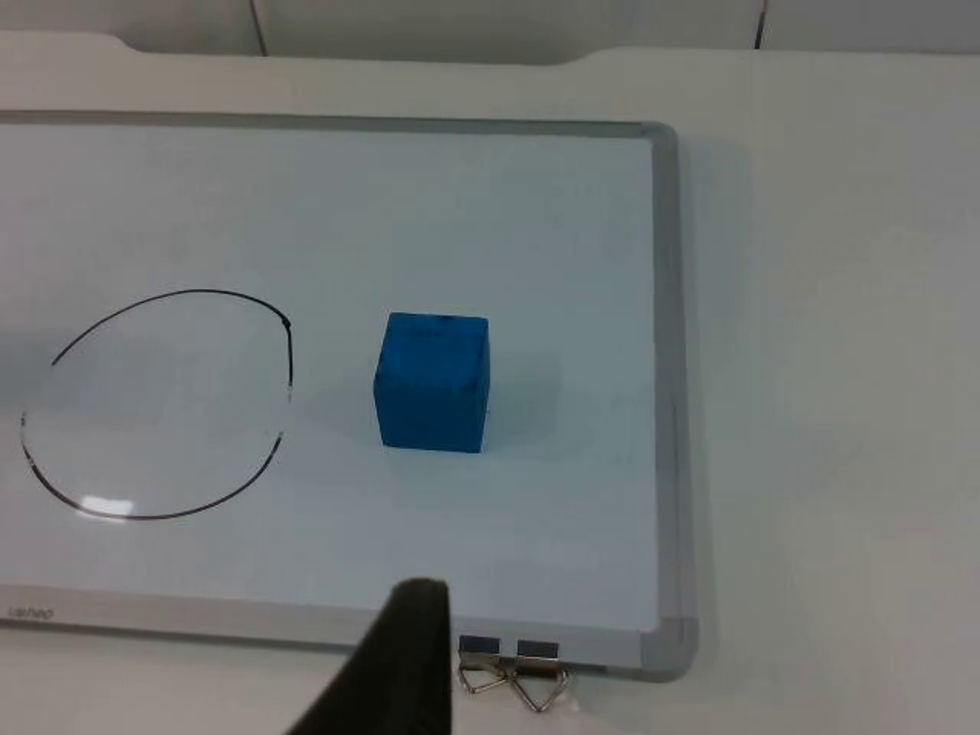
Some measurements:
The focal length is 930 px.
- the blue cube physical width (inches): 2.2
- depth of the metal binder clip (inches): 15.6
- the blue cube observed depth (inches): 17.2
